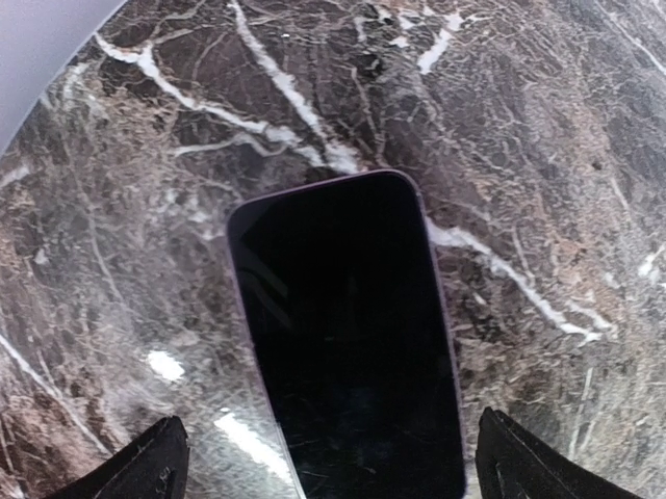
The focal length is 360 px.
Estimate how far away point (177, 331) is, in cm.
13.1
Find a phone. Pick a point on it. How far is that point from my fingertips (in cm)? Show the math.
Where the fingertips would meet: pixel (332, 440), depth ≈ 9.2 cm
Phone: pixel (334, 262), depth ≈ 12.8 cm
Forward = object depth - fingertip depth = 12.8 - 9.2 = 3.6 cm
Right of the fingertips ≈ 0.1 cm
Down from the fingertips ≈ -5.0 cm
Straight-line distance = sqrt(forward^2 + right^2 + down^2) = sqrt(3.6^2 + 0.1^2 + (-5.0)^2) = 6.2 cm
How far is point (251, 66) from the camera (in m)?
0.13
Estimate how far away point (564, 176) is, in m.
0.13
